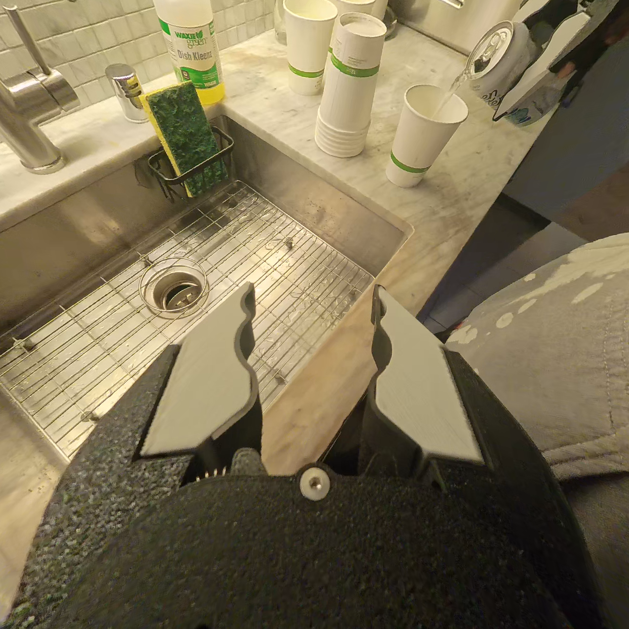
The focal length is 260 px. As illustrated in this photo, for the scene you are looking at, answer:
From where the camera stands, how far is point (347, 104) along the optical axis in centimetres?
39.0

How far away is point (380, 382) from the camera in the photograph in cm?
7.9

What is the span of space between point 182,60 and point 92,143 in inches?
7.50

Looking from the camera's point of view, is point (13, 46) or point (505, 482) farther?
point (13, 46)

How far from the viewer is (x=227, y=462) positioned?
6.8 cm

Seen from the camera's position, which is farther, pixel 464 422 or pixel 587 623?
pixel 464 422

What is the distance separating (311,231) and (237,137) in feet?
0.755

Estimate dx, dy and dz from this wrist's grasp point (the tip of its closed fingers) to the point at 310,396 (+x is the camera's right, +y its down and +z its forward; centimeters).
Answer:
(-0.5, 10.5, 13.9)

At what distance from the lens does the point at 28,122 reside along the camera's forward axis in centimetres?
32.9

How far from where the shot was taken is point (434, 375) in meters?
0.081

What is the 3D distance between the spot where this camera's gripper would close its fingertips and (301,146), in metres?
0.412

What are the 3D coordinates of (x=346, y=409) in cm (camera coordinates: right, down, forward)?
(3.5, 10.5, 29.1)

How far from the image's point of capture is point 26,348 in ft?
1.418

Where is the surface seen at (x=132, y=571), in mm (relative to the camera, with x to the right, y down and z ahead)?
(-28, 40, 41)

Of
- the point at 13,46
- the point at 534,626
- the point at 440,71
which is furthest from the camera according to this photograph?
the point at 440,71

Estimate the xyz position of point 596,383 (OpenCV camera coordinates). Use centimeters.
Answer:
(13.6, 3.3, 12.7)

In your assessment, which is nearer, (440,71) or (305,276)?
(305,276)

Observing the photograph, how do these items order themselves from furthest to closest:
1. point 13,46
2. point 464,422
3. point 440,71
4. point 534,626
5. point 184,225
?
1. point 440,71
2. point 184,225
3. point 13,46
4. point 464,422
5. point 534,626

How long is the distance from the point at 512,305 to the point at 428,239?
0.207 m

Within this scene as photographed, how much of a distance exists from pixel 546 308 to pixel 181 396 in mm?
236

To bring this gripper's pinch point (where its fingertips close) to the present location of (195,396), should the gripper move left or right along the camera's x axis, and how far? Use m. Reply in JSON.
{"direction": "left", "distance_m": 0.033}

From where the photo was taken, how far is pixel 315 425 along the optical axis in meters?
0.281

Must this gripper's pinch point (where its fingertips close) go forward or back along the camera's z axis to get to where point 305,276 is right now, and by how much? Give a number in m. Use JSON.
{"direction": "forward", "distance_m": 0.406}

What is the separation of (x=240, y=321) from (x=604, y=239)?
310 mm

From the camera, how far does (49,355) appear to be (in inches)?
17.09

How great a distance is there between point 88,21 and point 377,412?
0.641 meters

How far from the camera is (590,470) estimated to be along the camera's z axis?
0.375ft
